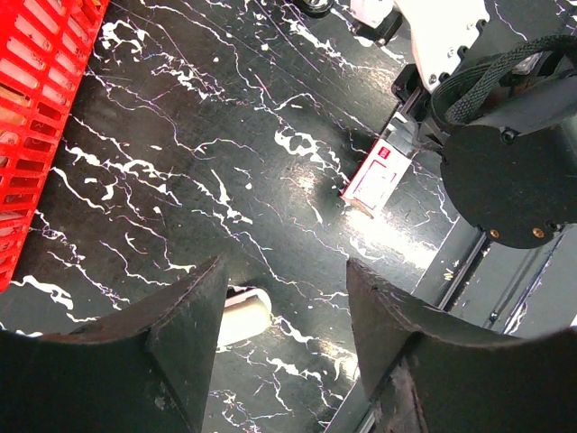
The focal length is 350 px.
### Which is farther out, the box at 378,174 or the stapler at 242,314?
I think the box.

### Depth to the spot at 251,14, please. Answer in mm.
It's roughly 340 mm from the lens.

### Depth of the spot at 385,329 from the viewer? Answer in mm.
That's 91 mm.

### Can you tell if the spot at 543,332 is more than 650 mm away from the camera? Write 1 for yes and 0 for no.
0

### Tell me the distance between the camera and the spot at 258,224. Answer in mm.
Depth: 344 mm.

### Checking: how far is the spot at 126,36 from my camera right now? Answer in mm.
Depth: 331 mm.

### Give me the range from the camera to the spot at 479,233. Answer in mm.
It's roughly 368 mm from the lens.

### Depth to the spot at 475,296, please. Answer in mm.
Looks like 361 mm.

